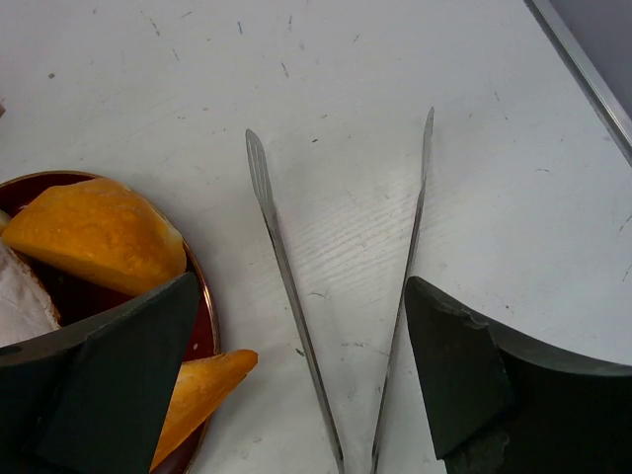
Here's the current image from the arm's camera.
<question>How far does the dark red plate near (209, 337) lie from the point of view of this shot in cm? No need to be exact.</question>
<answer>Approximately 30 centimetres.</answer>
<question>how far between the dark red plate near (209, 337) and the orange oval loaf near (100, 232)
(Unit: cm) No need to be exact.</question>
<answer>Approximately 12 centimetres.</answer>
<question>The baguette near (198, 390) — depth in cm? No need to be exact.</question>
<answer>Approximately 24 centimetres.</answer>
